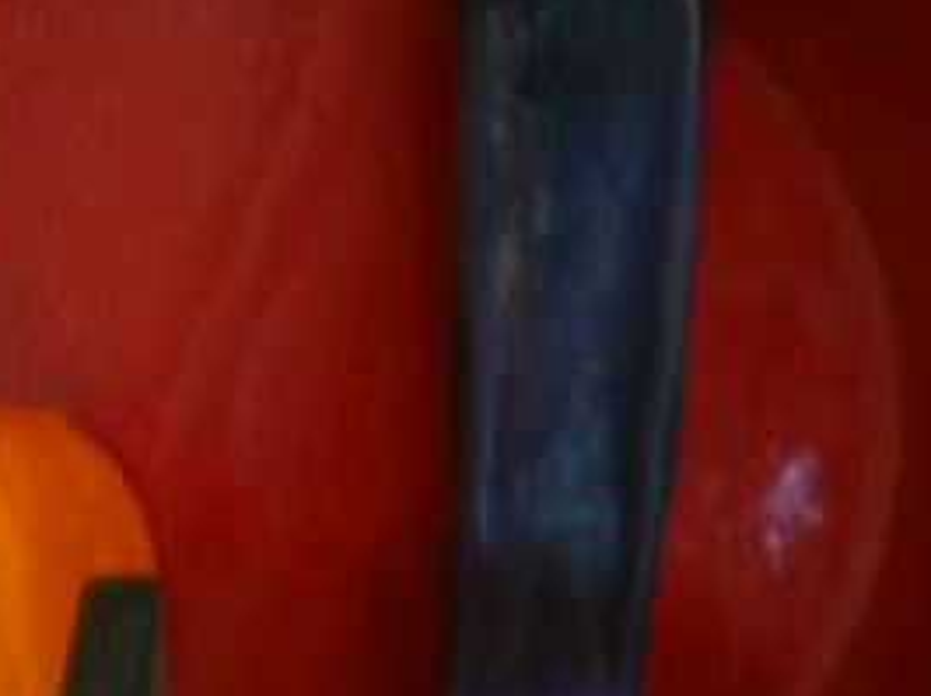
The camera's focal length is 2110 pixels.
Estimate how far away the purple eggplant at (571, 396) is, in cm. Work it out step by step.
True size: about 3.1 cm
Edges: (460, 391), (681, 402)
Size in pixels = sqrt((681 - 460)^2 + (402 - 391)^2) = 221 px
Distance from the camera = focal length * true size / size in pixels = 2110 * 3.1 / 221 = 29.6 cm
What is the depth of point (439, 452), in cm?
34.2
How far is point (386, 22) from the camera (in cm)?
35.6
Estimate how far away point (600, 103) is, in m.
0.309
